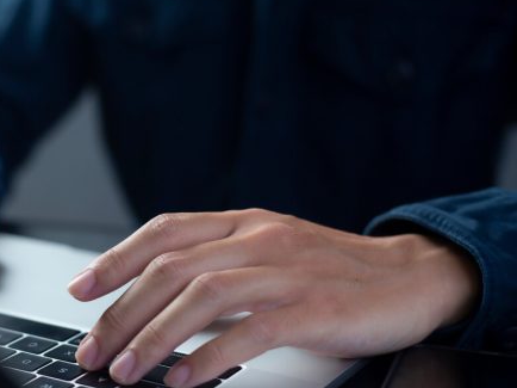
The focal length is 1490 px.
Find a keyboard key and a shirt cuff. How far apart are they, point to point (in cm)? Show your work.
Keyboard key: pixel (11, 321), depth: about 71.1 cm
Shirt cuff: pixel (458, 238), depth: about 70.9 cm
Offset in the image plane: about 21.7 cm
Depth offset = 71.1 - 70.9 = 0.2 cm
Distance = sqrt(offset in the image plane^2 + depth offset^2) = sqrt(21.7^2 + 0.2^2) = 21.7 cm
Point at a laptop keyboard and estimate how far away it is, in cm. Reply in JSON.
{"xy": [74, 385], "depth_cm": 62.1}
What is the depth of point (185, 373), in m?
0.61
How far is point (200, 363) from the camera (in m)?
0.62
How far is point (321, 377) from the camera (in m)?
0.64
